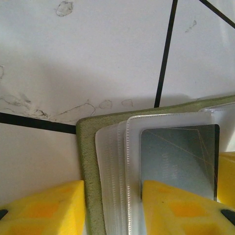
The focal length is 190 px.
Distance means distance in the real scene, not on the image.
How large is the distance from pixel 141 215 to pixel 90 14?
0.10 meters

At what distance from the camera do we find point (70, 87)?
8.7cm

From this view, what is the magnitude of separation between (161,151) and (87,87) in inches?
1.90

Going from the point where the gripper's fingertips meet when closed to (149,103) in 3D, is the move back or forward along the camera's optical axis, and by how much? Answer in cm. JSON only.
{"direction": "forward", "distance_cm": 1.8}

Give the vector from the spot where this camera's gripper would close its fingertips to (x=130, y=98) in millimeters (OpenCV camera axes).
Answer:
(9, -45, 11)

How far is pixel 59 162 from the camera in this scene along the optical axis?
0.09 m

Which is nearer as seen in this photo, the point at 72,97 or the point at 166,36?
the point at 72,97

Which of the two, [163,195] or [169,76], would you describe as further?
[169,76]

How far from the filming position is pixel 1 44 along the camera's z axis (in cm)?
7.1

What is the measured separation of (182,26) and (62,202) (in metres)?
0.12

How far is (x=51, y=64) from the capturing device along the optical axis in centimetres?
8.2

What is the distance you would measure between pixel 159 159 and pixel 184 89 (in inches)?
2.11

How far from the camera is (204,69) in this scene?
0.448 feet

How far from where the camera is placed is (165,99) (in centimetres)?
11.8

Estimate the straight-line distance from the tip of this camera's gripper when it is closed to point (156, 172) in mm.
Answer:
23

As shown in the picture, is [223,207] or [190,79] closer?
[223,207]

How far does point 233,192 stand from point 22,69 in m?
0.12

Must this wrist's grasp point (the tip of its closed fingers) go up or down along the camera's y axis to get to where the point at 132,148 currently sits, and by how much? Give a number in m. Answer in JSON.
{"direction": "up", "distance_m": 0.021}

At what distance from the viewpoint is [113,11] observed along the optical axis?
0.10 meters

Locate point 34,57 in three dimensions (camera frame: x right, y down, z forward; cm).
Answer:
(-3.4, -2.5, 7.8)

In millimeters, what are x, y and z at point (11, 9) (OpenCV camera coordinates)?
(-41, -42, 73)

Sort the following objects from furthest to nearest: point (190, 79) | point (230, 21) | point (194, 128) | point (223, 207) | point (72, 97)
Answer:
point (230, 21) → point (190, 79) → point (194, 128) → point (72, 97) → point (223, 207)

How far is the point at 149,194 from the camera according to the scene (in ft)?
0.26

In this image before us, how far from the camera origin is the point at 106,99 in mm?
97

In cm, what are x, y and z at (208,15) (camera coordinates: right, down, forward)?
(6.3, -7.1, 13.6)

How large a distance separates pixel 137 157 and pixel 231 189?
63 mm

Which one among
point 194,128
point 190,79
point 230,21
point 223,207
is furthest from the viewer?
point 230,21
